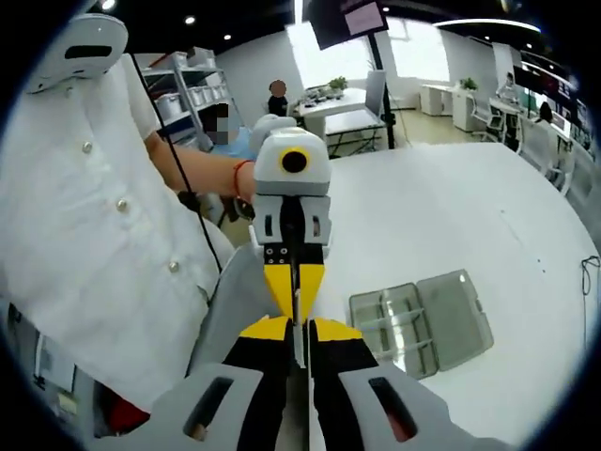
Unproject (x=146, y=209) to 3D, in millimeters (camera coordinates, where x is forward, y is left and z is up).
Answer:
(174, 173, 23)

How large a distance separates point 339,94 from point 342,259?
114.16 inches

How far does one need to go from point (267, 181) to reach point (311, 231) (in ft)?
0.213

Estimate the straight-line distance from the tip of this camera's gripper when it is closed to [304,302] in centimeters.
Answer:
3.4

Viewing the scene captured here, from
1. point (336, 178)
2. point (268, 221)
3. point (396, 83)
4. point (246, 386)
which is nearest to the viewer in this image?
point (246, 386)

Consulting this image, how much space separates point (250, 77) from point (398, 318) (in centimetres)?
487.0

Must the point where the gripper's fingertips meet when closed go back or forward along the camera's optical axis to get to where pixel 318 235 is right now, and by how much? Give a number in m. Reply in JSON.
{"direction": "forward", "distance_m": 0.063}

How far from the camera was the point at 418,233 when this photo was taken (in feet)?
1.332

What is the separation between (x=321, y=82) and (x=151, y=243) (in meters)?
4.811

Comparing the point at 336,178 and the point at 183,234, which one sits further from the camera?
the point at 336,178

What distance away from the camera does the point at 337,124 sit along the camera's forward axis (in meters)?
0.823

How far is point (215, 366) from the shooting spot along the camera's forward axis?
5.5 centimetres

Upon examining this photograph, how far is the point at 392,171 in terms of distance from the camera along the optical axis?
616 mm

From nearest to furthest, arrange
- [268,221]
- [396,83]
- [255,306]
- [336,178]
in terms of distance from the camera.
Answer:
[268,221] < [255,306] < [336,178] < [396,83]

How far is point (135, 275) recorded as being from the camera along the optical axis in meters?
0.139

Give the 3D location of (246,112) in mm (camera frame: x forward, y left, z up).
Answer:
(3870, 1253, 2701)

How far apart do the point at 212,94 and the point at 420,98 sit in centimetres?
442.9

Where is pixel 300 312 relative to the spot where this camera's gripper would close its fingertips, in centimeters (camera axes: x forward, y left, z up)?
(2.9, 0.4, -0.6)

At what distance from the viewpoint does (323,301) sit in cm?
36.0

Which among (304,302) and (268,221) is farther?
(268,221)

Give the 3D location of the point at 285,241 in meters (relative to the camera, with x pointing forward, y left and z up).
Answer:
(0.196, 0.015, -0.012)

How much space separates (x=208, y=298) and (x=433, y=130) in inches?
148.48

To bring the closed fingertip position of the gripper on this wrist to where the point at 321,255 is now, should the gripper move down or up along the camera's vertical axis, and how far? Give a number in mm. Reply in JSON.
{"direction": "up", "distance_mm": 39}

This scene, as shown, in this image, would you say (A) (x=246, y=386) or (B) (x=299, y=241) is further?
(B) (x=299, y=241)

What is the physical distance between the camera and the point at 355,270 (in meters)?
0.390

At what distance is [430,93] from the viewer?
2788 millimetres

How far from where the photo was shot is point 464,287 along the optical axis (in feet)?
0.841
